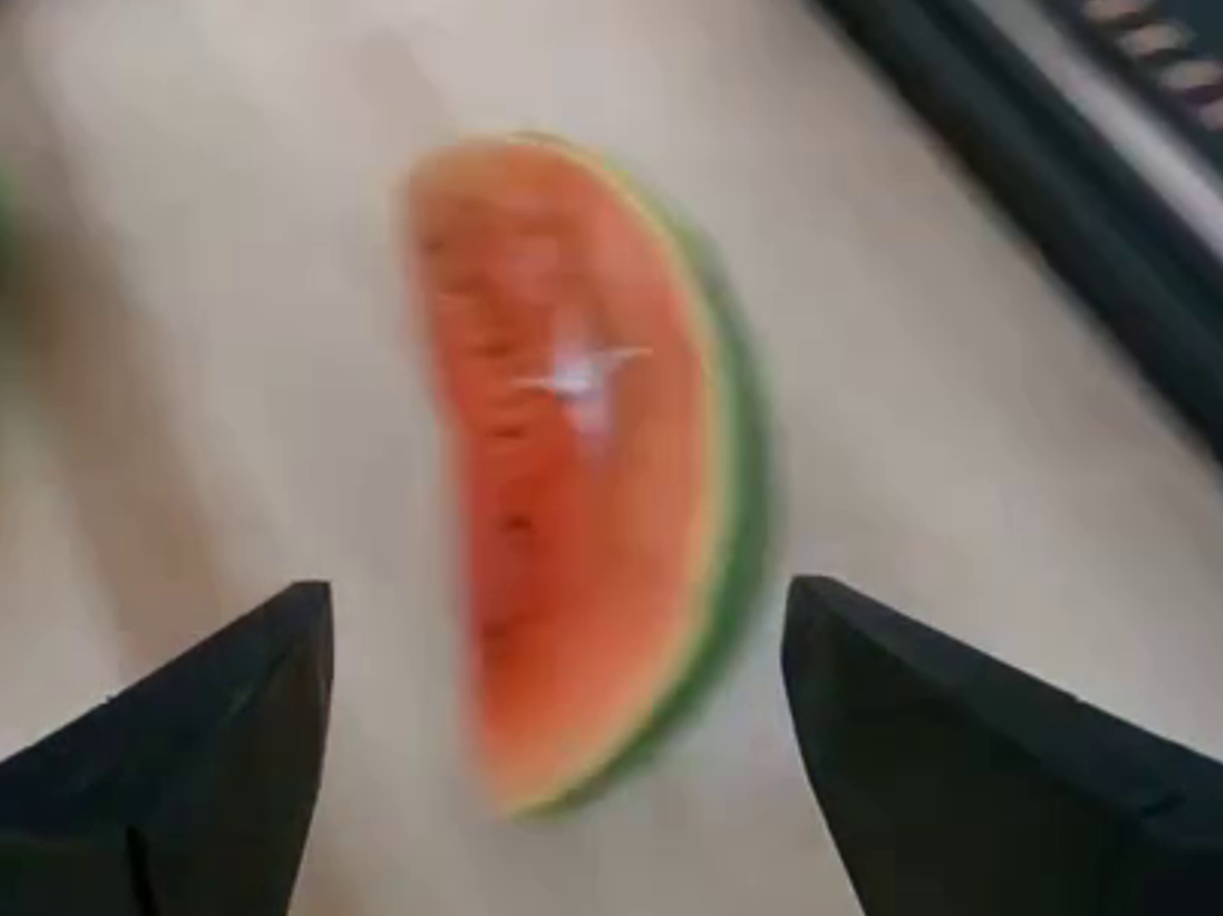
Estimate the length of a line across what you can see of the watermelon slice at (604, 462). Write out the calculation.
True size ≈ 12.7 cm
Opposite edges: (564, 144), (643, 757)
Size in pixels = √((643 - 564)² + (757 - 144)²) = 618 px
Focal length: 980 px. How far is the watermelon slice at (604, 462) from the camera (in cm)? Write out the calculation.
Depth = focal length · true size / size in pixels = 980 · 12.7 / 618 = 20.1 cm
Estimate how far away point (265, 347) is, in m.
0.238
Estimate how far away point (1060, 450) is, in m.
0.204
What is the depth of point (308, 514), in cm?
22.2
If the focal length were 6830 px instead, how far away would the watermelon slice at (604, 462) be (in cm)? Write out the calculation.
Depth = focal length · true size / size in pixels = 6830 · 12.7 / 618 = 140.4 cm
